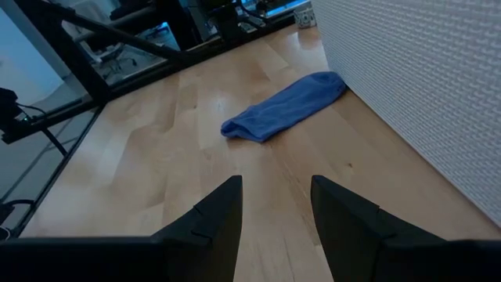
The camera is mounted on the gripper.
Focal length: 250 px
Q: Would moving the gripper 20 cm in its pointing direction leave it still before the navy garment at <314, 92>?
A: yes
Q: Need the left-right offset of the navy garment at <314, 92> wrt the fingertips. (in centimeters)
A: right by 7.1 cm
